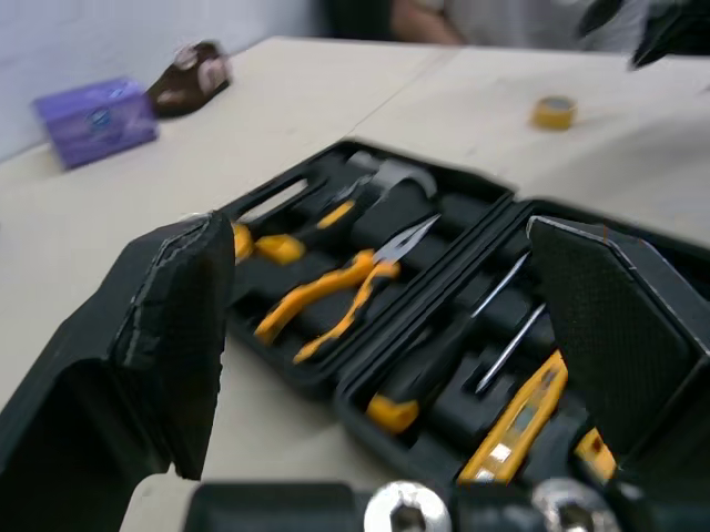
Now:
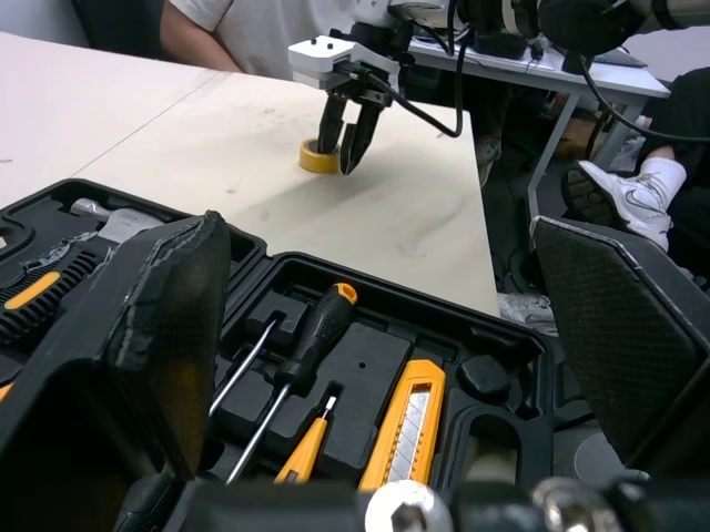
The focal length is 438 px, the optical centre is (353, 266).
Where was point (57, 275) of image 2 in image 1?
[350, 205]
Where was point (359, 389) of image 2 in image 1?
hidden
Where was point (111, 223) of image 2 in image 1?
[382, 169]
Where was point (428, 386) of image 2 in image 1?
hidden
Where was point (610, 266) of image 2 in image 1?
on the gripper
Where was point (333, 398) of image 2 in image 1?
hidden
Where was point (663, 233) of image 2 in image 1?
out of view
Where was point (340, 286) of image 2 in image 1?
hidden
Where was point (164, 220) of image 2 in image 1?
[423, 169]
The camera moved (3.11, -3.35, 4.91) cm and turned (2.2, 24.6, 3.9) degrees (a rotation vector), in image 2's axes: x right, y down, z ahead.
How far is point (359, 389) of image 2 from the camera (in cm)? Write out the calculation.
Match in image 1: hidden, so can't triangulate
Estimated depth ≈ 23.6 cm
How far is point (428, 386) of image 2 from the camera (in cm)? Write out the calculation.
Match in image 1: hidden, so can't triangulate
Estimated depth ≈ 24.7 cm
